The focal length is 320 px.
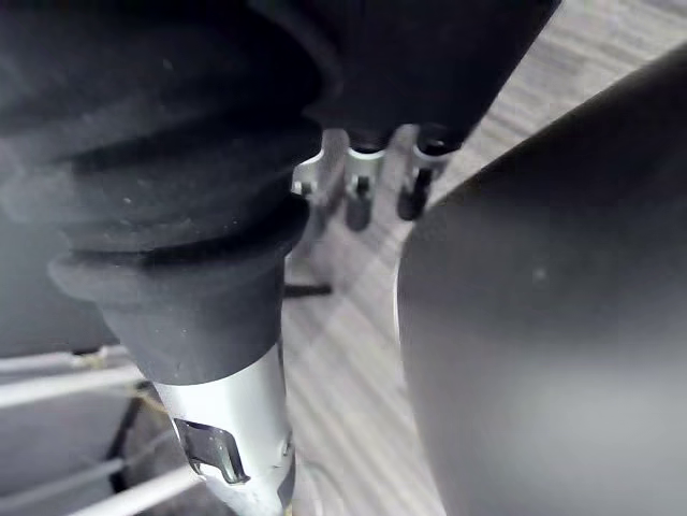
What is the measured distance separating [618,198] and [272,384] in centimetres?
8.9

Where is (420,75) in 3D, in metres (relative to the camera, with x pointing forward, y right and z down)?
(0.081, 0.021, -0.049)

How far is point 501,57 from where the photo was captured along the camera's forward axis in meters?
0.078

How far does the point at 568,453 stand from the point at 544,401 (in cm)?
1.1

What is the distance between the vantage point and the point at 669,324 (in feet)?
0.190

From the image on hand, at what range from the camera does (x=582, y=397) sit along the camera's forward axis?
66mm

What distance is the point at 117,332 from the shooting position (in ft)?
0.208

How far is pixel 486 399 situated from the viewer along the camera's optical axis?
3.22 inches

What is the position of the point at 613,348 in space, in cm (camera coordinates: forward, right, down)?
(6.3, 5.5, 1.5)

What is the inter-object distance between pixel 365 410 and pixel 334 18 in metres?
0.775

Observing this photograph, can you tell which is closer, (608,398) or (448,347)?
(608,398)

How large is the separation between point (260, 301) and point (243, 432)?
0.034 m

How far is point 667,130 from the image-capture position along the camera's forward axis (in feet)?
0.210

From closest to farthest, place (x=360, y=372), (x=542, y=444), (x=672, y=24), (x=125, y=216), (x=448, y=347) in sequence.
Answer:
(x=125, y=216), (x=542, y=444), (x=448, y=347), (x=672, y=24), (x=360, y=372)

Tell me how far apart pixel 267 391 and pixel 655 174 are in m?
0.096

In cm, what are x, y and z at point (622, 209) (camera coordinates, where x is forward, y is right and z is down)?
(6.7, 6.0, -1.3)

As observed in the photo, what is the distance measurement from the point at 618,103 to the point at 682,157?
0.022 m

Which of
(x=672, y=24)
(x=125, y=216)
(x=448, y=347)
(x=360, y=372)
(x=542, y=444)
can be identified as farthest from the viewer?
(x=360, y=372)

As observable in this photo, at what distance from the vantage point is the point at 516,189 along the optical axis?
0.086 metres

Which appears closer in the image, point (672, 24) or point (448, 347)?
point (448, 347)

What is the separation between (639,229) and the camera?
6.4cm

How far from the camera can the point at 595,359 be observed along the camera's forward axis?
0.214 ft

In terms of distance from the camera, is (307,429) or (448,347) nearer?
(448,347)
